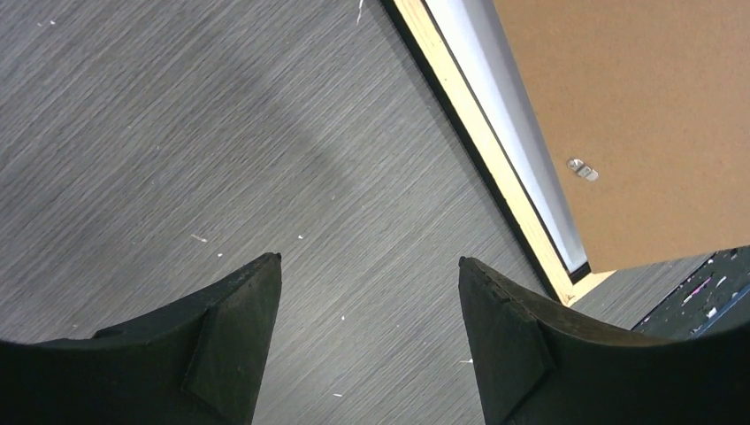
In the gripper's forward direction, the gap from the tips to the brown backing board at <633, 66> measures 0.12 m.
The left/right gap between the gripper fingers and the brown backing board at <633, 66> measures 0.15 m to the right.
